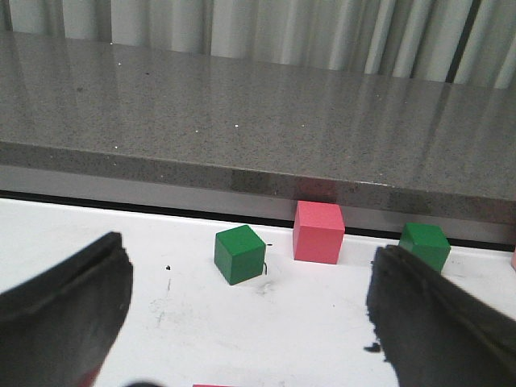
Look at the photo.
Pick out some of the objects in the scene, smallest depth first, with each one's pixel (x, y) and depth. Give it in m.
- green cube: [239, 252], 0.472 m
- red block: [319, 228], 0.512 m
- green cube: [428, 242], 0.528 m

